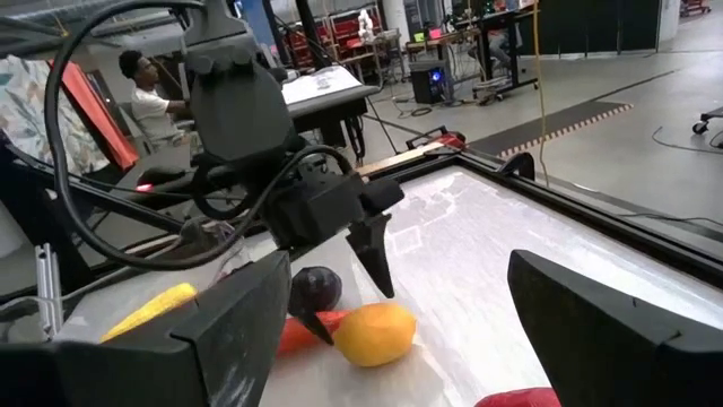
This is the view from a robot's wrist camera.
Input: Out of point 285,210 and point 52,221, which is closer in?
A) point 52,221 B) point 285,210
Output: B) point 285,210
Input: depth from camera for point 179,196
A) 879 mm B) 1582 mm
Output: A) 879 mm
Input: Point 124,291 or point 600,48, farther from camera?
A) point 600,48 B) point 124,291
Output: A) point 600,48
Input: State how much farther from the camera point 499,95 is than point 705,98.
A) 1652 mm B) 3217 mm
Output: A) 1652 mm
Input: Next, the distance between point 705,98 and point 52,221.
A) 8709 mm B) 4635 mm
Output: B) 4635 mm
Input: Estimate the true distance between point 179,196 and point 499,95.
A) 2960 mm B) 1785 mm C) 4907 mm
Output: C) 4907 mm
